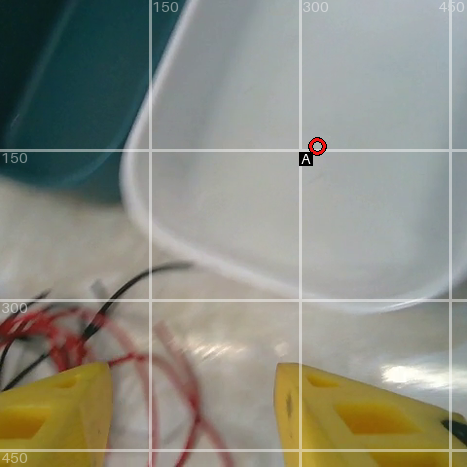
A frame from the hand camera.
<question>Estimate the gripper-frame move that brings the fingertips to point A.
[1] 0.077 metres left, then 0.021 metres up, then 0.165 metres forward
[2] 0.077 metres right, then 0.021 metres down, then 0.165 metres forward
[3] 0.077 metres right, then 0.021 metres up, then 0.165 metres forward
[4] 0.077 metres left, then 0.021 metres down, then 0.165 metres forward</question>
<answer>[3]</answer>
